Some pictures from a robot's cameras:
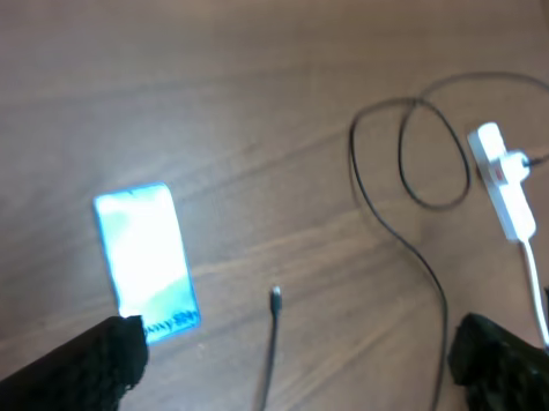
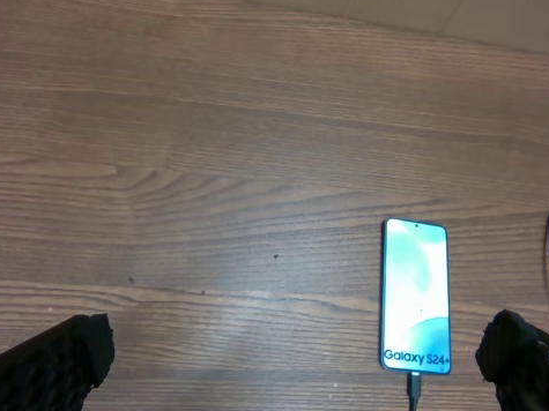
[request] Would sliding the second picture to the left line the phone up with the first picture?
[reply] yes
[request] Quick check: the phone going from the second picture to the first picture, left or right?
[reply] left
